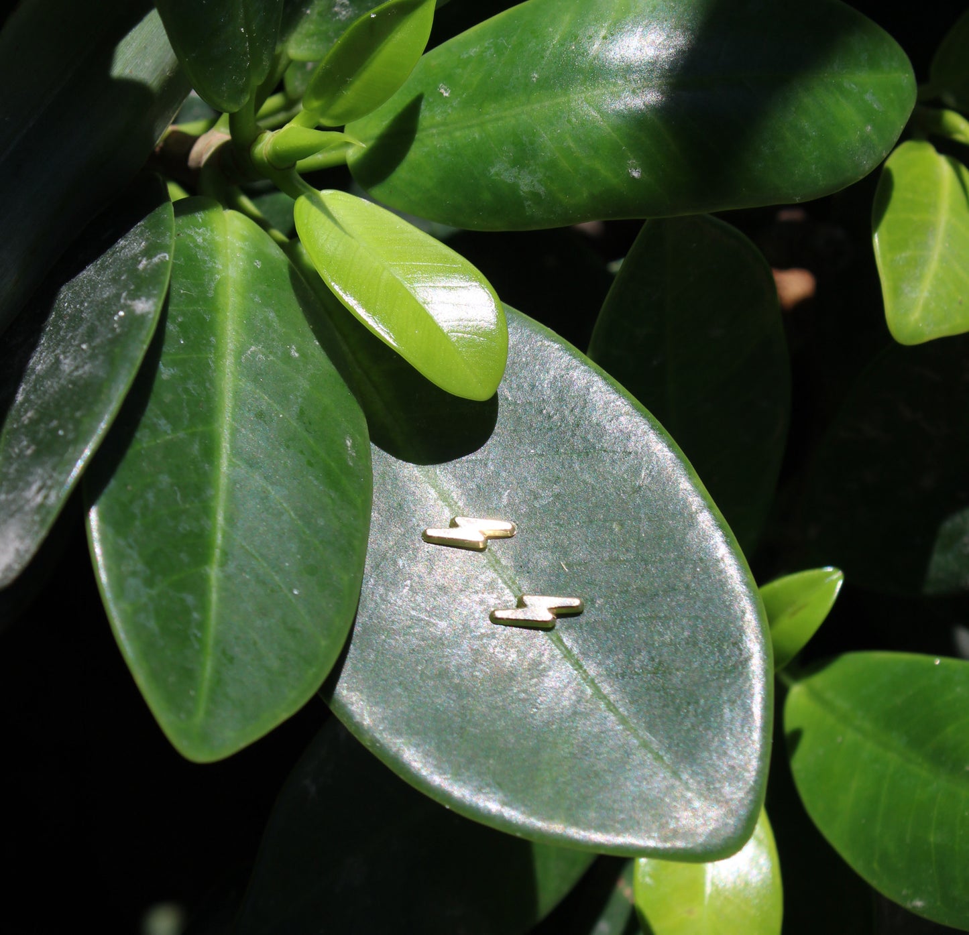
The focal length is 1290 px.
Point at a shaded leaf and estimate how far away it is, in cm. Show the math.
Position in the image: (233, 497)
Edge pixels: (224, 753), (241, 218)
Span in the image = √((241 - 224)² + (753 - 218)²) = 535 px
Physical span ≈ 4.5 cm
Distance = focal length × physical span / span in the image = 1290 × 4.5 / 535 = 10.9 cm
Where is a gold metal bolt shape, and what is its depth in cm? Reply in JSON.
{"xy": [470, 533], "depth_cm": 12.1}
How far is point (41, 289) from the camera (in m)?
0.12
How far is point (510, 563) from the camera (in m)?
0.12
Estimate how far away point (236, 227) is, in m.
0.12
